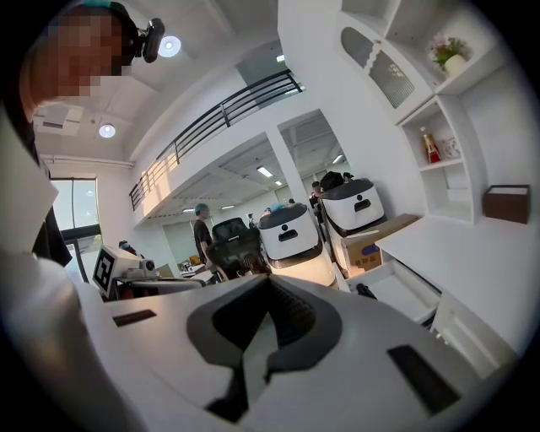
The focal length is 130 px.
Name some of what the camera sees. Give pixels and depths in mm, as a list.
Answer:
- umbrella (364, 291): 432 mm

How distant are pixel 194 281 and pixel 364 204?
1285 mm

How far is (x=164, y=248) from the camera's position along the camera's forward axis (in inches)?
156.30

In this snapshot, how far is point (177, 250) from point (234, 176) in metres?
3.658

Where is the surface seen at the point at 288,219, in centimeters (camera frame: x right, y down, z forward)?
(13.8, 6.3, 108.0)

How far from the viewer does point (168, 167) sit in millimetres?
2756

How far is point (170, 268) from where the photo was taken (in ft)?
12.711

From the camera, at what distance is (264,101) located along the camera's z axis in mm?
2085

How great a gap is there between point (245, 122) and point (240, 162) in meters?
1.341

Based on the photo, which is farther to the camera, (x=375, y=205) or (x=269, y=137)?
(x=269, y=137)

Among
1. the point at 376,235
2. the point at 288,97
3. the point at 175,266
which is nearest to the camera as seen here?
the point at 376,235

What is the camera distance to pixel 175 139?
259.4cm

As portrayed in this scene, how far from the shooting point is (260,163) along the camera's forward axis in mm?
3758

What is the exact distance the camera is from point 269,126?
6.253 feet

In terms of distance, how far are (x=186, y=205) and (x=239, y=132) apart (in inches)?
145.06

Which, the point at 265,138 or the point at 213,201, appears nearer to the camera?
the point at 265,138

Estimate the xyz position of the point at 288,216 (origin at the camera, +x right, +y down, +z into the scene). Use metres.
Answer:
(0.139, 0.035, 1.088)

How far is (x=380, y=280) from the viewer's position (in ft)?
1.572
